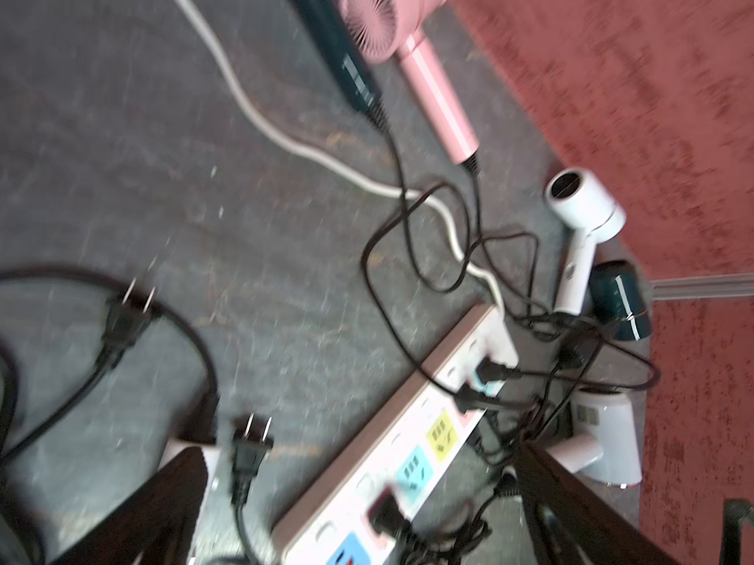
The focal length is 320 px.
Operator check: the loose plug near <249, 450> left or right of TCP?
Options: right | left
left
How far forward along the tool axis does the loose plug near <249, 450> sit relative to the gripper's fingertips?
Options: 5 centimetres | 8 centimetres | 29 centimetres | 16 centimetres
8 centimetres
